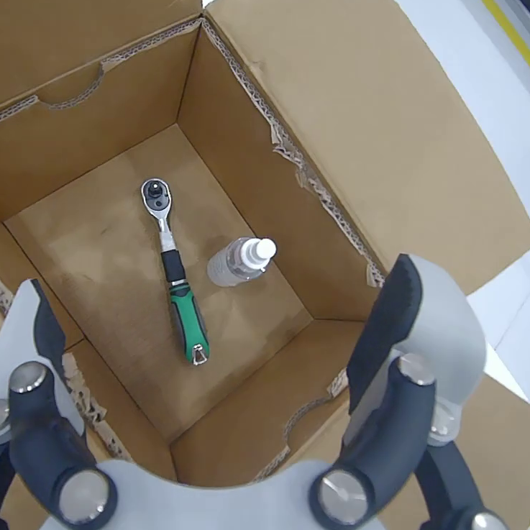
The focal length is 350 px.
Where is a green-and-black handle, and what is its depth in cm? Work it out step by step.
Pixel: (175, 282)
Edge pixels: (152, 179), (199, 365)
Span in the image = sqrt((199 - 152)^2 + (365 - 179)^2) = 192 px
Actual span: about 20.1 cm
Depth = focal length * actual span / span in the image = 350 * 20.1 / 192 = 36.6 cm
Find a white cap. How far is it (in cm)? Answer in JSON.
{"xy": [263, 250], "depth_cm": 27.6}
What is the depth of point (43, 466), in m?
0.064
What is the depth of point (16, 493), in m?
0.180
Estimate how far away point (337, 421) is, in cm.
24.4
